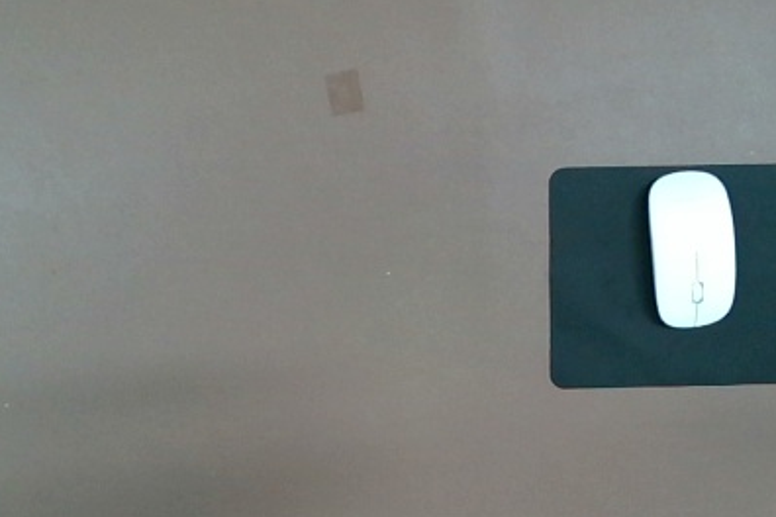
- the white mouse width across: 6 centimeters.
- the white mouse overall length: 11 centimeters.
